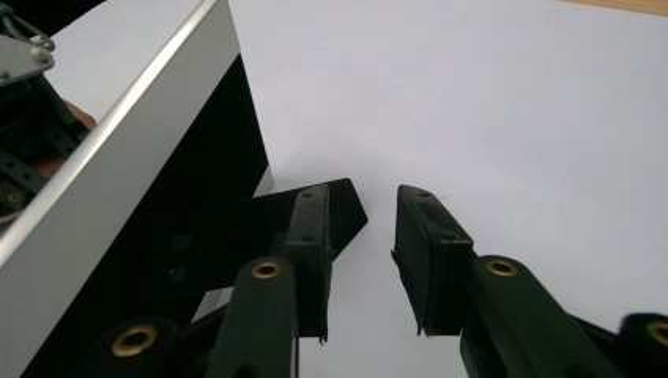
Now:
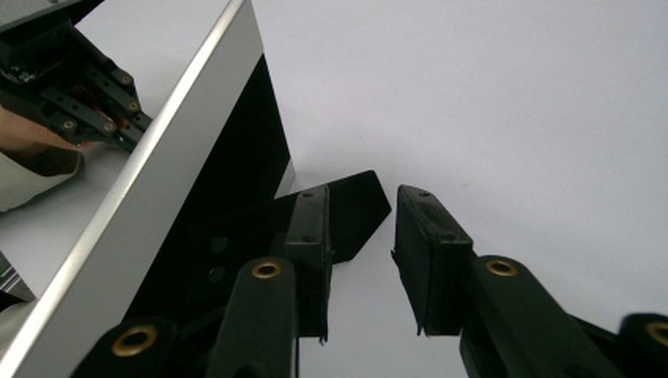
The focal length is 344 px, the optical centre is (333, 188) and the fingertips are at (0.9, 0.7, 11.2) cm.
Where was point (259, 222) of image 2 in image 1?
[224, 221]
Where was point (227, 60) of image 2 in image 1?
[199, 55]
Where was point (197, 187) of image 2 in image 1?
[160, 180]
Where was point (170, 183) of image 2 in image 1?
[129, 172]
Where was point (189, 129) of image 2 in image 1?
[154, 118]
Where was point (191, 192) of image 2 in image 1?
[151, 187]
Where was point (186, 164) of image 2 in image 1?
[148, 155]
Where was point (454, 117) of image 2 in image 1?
[434, 131]
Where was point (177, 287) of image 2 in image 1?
[132, 285]
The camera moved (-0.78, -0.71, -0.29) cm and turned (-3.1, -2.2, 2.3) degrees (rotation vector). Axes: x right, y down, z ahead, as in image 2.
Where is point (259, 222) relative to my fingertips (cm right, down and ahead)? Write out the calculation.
Match in image 1: (224, 221)
Lens distortion: small
Without the rotation = (224, 221) rotated by (3.1, 2.2, -2.3) degrees = (240, 206)
Shift in x = 240 - 259 = -19 px
Pixels from centre = 240 - 333 = -93 px
Depth = (focal length * move right - pixels from centre * move ahead) / shift = (344 * (-0.78) - (-93) * (-0.29)) / (-19) = (-268.32 - 26.97) / (-19) = -295.29 / (-19) = 15.5 cm
Right of the camera = (x - centre x) * depth / focal length = (259 - 333) * 15.5 / 344 = -3.3 cm
Down from the camera = (y - centre y) * depth / focal length = (222 - 188) * 15.5 / 344 = 1.5 cm
From the fingertips = (right, down, depth) - fingertips = (-3.3, 1.5, 15.5) - (0.9, 0.7, 11.2) = (-4.2, 0.8, 4.3) cm
Between the fingers? no
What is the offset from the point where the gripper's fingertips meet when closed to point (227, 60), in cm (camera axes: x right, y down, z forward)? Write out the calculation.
Match in image 1: (199, 55)
Lens distortion: small
Without the rotation = (199, 55) rotated by (3.1, 2.2, -2.3) degrees = (206, 41)
Shift in x = 206 - 227 = -21 px
Pixels from centre = 206 - 333 = -127 px
Depth = (focal length * move right - pixels from centre * move ahead) / shift = (344 * (-0.78) - (-127) * (-0.29)) / (-21) = (-268.32 - 36.83) / (-21) = -305.15 / (-21) = 14.5 cm
Right of the camera = (x - centre x) * depth / focal length = (227 - 333) * 14.5 / 344 = -4.5 cm
Down from the camera = (y - centre y) * depth / focal length = (60 - 188) * 14.5 / 344 = -5.4 cm
From the fingertips = (right, down, depth) - fingertips = (-4.5, -5.4, 14.5) - (0.9, 0.7, 11.2) = (-5.4, -6.1, 3.3) cm
Between the fingers? no
